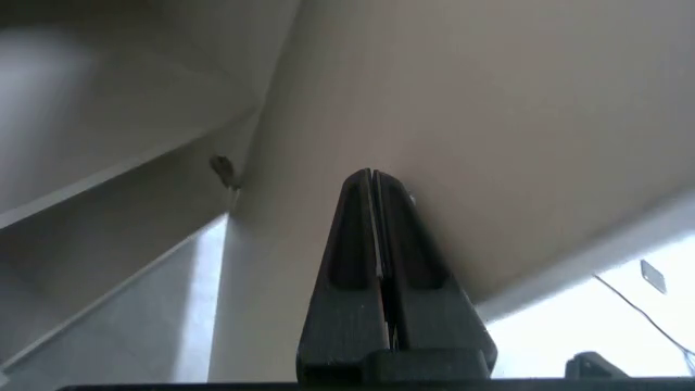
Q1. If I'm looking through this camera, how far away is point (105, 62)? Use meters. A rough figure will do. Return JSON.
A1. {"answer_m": 0.41}

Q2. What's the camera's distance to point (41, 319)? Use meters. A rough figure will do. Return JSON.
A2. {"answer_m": 0.48}

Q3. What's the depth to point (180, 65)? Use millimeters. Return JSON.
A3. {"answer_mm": 474}

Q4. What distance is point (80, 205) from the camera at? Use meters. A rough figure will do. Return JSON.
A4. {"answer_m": 0.57}

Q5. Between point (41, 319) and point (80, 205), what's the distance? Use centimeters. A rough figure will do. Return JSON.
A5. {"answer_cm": 18}

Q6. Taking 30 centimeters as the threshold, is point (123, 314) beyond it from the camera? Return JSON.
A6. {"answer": true}

